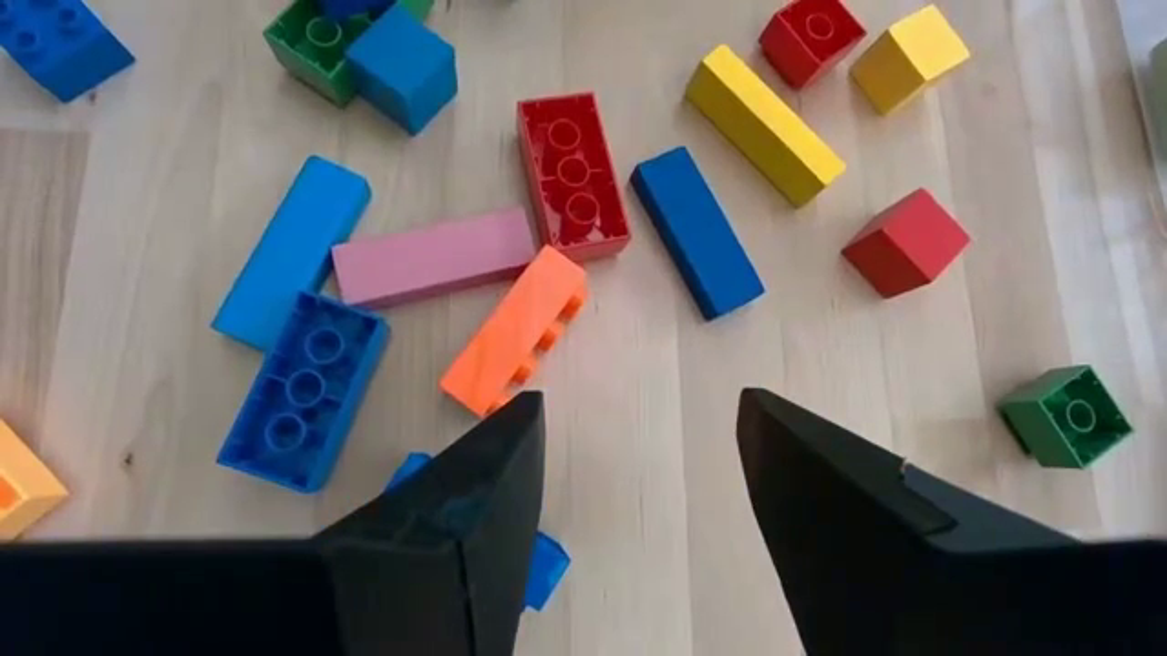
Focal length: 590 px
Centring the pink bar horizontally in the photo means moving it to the right.
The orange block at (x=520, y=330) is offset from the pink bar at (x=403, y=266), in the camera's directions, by 4.6cm to the right, 2.4cm down and 1.6cm back.
